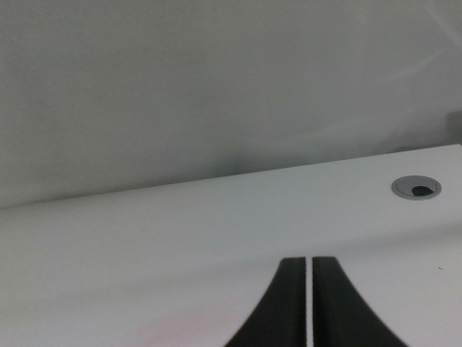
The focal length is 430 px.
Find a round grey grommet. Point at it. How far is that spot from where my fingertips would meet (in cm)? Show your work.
Where the fingertips would meet: pixel (315, 293), depth ≈ 11.9 cm
Round grey grommet: pixel (413, 187), depth ≈ 52.4 cm
Forward = object depth - fingertip depth = 52.4 - 11.9 = 40.5 cm
Right of the fingertips ≈ 14.3 cm
Down from the fingertips ≈ -1.8 cm
Straight-line distance = √(forward² + right² + down²) = √(40.5² + 14.3² + (-1.8)²) = 43.0 cm
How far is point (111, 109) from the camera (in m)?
0.535
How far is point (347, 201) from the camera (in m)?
0.507
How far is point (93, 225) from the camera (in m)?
0.511
